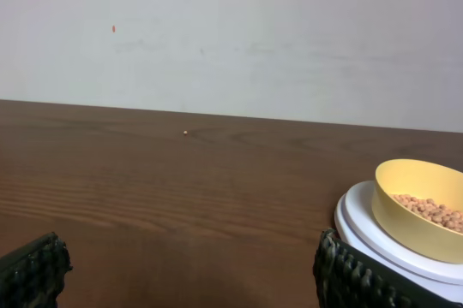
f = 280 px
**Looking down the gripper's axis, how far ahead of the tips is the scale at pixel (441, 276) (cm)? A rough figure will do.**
10 cm

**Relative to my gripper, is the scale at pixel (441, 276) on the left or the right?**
Right

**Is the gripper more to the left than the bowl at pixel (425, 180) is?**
Yes

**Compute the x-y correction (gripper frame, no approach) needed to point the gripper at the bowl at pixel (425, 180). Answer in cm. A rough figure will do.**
Right by 26 cm; down by 9 cm

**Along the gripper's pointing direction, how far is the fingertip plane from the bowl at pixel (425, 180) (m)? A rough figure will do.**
0.20 m

